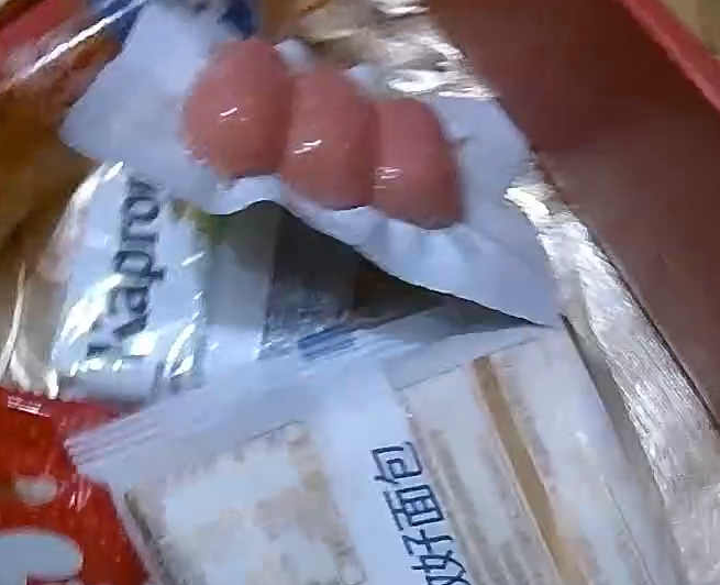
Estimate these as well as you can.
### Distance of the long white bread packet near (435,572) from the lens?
~0.125 m.

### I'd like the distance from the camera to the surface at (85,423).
~0.147 m.

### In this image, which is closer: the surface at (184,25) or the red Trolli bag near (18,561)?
The red Trolli bag near (18,561).

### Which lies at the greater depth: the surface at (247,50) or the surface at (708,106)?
The surface at (247,50).

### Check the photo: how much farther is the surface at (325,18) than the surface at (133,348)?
~0.031 m.

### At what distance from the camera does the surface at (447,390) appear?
~0.141 m.

